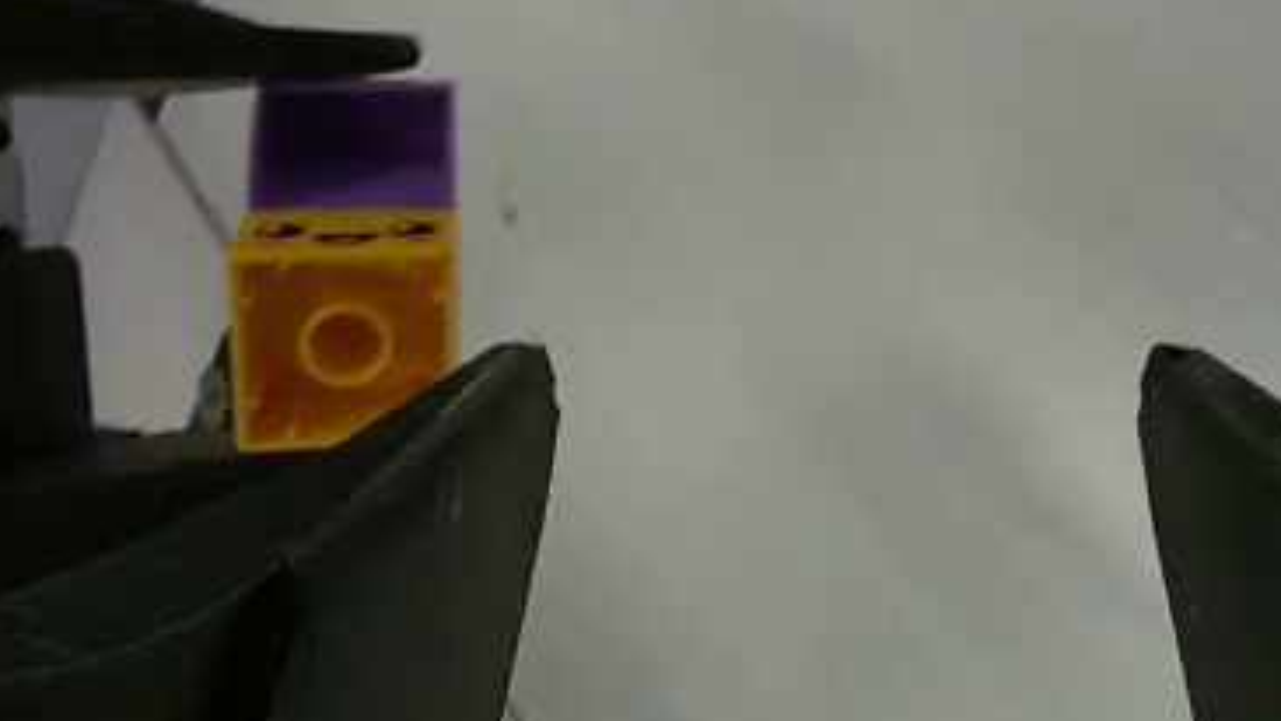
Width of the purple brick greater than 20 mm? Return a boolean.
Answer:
True
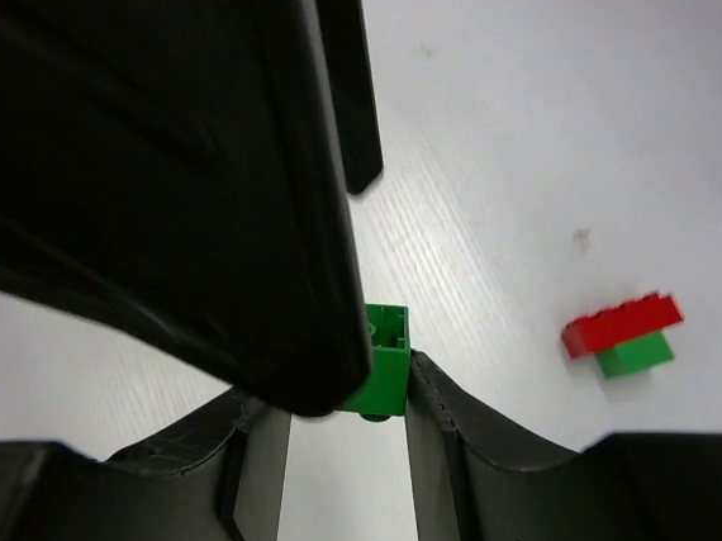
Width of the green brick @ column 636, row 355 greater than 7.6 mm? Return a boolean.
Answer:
True
